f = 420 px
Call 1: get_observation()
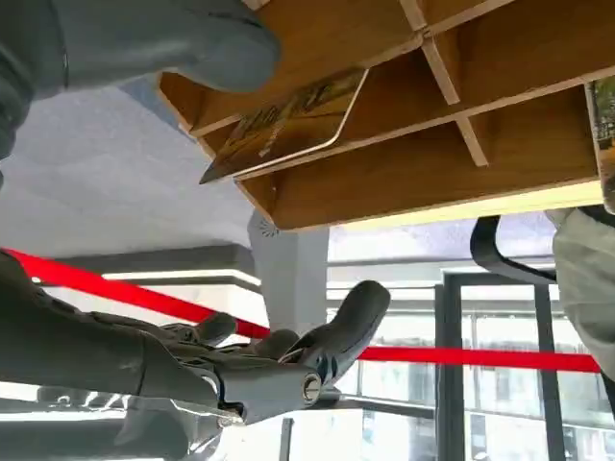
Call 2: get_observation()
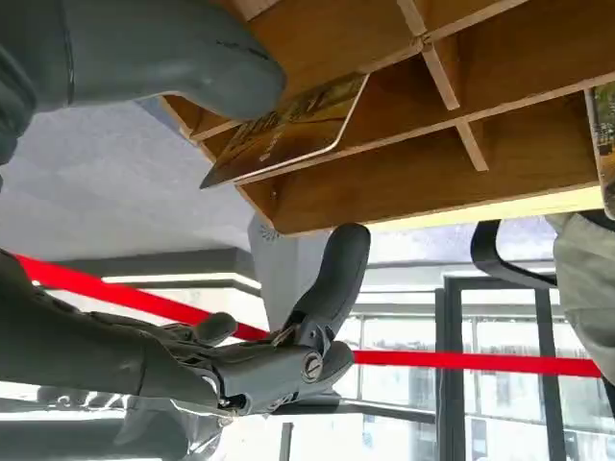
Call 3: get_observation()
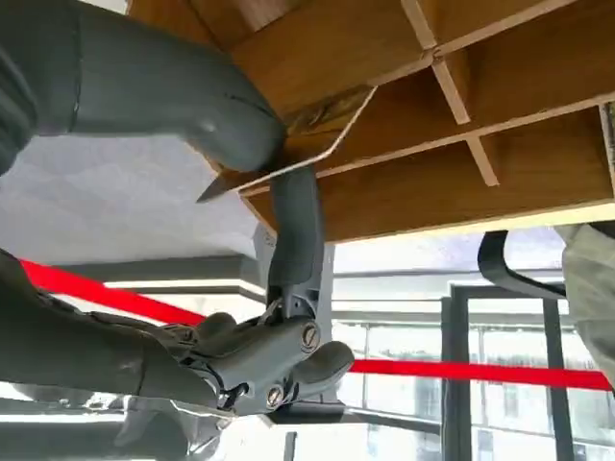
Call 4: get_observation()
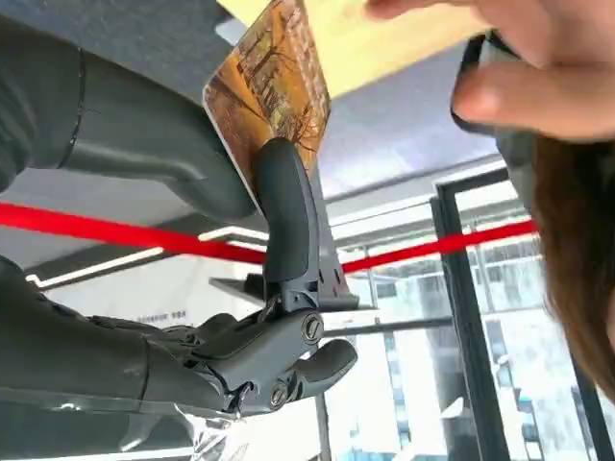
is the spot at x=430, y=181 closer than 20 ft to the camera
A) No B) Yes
B
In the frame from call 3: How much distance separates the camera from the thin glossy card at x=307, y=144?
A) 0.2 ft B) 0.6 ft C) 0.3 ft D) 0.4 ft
D
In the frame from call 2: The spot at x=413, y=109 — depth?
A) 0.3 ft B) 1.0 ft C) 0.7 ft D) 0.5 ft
D
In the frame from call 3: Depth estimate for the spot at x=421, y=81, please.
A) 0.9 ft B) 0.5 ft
B
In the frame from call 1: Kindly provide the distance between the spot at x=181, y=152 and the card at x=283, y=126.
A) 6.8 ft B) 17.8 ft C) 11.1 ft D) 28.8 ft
A
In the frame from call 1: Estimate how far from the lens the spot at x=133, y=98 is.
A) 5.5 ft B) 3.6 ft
A
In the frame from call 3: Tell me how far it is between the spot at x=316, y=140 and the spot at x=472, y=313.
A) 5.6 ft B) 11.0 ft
B
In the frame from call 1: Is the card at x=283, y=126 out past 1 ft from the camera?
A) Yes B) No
B
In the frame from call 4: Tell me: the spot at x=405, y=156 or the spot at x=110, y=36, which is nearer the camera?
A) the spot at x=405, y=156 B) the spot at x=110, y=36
B
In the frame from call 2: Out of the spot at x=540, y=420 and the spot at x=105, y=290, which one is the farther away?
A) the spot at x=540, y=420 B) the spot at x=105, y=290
A
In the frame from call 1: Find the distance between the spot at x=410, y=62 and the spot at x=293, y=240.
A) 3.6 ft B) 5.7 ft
A
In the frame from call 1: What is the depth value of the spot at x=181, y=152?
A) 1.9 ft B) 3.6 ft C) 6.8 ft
C
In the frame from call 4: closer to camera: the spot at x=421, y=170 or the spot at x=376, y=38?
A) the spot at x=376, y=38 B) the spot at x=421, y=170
A
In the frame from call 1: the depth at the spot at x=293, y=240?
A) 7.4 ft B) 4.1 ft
B
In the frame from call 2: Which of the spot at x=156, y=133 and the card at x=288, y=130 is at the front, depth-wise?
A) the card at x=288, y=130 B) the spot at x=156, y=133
A
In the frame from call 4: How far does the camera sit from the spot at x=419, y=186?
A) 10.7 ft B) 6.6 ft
A
